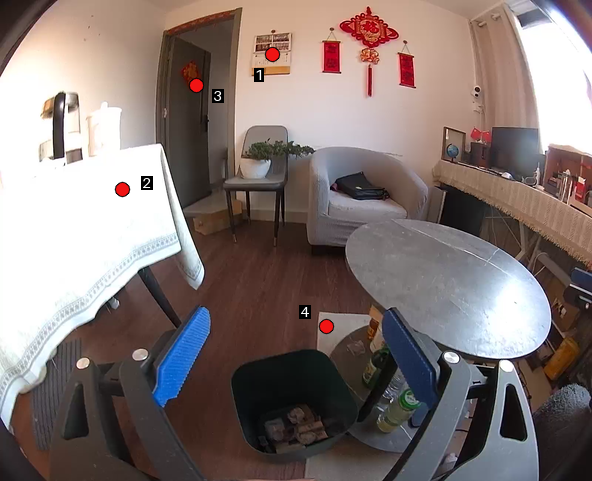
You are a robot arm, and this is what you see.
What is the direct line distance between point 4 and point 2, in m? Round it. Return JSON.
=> {"result_m": 0.9}
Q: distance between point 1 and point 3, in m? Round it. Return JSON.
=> {"result_m": 1.2}
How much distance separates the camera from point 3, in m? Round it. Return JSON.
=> {"result_m": 2.0}
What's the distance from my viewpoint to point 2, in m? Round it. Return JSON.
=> {"result_m": 0.4}
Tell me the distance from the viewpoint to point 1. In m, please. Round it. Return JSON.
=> {"result_m": 1.4}
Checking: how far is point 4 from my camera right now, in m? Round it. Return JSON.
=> {"result_m": 0.9}
